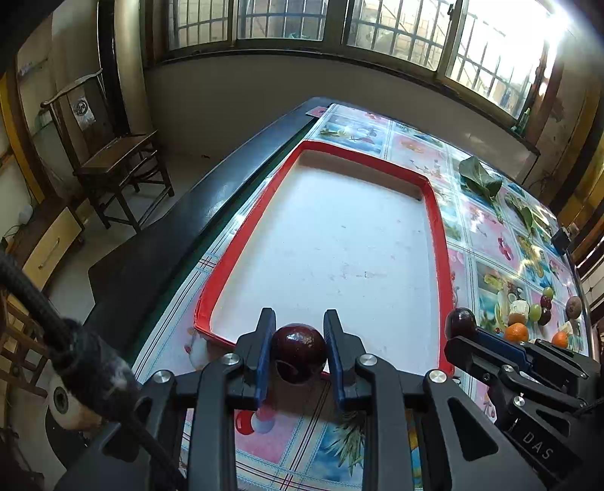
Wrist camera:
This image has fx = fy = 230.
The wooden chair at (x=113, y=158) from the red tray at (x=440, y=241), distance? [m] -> ~1.334 m
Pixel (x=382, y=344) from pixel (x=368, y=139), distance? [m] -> ~0.389 m
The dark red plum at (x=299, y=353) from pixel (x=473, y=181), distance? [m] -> ~0.506 m
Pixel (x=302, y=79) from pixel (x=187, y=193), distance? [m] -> ~1.155 m
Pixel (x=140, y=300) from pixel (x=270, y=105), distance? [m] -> ~1.360 m
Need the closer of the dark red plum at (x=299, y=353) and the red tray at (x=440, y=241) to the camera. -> The dark red plum
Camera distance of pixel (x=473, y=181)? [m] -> ~0.376 m
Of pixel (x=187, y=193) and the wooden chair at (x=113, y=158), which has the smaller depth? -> Pixel (x=187, y=193)
